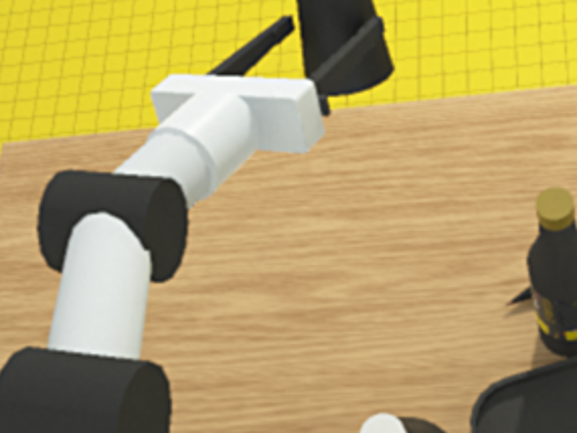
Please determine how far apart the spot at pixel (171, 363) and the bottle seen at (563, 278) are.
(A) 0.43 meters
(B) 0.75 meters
A
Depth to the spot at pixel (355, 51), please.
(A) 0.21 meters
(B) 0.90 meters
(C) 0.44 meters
B
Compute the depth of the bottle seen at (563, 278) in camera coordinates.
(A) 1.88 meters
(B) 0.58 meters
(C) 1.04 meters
C
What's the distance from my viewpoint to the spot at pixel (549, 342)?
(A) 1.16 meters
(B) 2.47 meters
A
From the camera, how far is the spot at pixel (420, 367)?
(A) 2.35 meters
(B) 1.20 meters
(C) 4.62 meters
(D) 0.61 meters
B
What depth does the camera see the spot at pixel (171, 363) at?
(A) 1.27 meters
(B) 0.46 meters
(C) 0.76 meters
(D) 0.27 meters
A
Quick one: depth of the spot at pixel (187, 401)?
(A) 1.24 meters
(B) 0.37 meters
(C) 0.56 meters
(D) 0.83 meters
A
